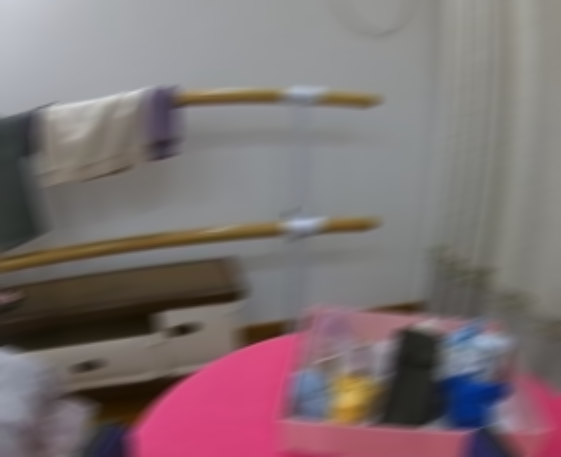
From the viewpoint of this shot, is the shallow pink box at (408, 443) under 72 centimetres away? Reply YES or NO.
YES
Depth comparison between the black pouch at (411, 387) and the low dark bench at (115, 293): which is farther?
the low dark bench
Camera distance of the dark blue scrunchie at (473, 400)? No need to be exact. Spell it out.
thirty-four centimetres
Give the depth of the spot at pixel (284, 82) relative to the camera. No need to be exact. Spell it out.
one hundred forty-five centimetres
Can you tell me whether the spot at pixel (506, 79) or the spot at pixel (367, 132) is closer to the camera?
the spot at pixel (506, 79)
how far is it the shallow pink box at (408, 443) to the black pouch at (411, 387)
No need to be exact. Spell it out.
six centimetres
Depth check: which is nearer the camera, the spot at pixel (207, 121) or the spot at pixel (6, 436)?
the spot at pixel (6, 436)
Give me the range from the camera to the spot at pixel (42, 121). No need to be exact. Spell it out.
one hundred three centimetres
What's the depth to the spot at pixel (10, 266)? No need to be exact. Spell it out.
one hundred eight centimetres
